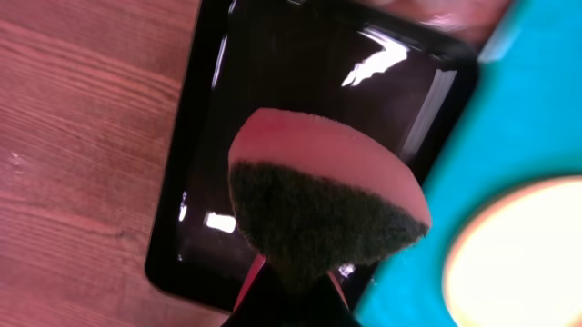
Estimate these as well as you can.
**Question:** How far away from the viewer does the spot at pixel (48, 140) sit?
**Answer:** Roughly 26.6 centimeters from the viewpoint.

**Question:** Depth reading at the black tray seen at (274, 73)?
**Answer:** Approximately 22.9 centimeters.

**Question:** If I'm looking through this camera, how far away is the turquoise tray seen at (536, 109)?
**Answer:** I'd estimate 22.2 centimeters.

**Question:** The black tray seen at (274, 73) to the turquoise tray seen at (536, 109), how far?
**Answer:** My estimate is 20.2 centimeters.

